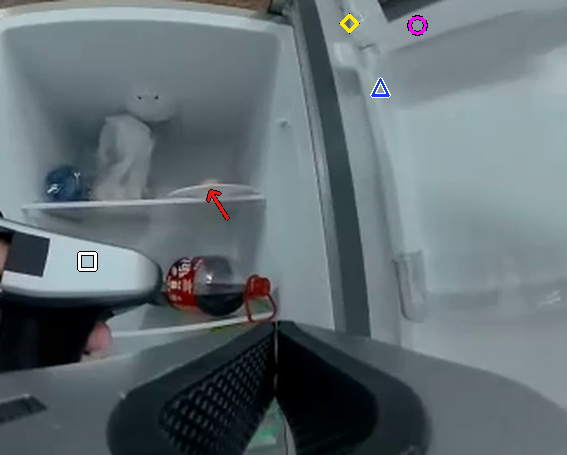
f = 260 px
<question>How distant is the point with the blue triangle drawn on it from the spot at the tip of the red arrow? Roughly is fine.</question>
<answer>Measured in 3D, the distance from the spot at the tip of the red arrow to the point with the blue triangle drawn on it is 11 inches.</answer>
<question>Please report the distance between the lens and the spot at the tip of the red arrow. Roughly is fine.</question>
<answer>From the viewpoint of this photo, the spot at the tip of the red arrow is 16 inches away.</answer>
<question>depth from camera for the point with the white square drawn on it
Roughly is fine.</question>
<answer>The range from the camera to the point with the white square drawn on it is 4 inches.</answer>
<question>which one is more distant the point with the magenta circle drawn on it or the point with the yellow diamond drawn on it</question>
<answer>Of the pair the point with the magenta circle drawn on it and the point with the yellow diamond drawn on it, the one farther out is the point with the yellow diamond drawn on it.</answer>
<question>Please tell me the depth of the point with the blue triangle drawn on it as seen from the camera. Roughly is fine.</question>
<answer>The point with the blue triangle drawn on it is at a depth of 8 inches.</answer>
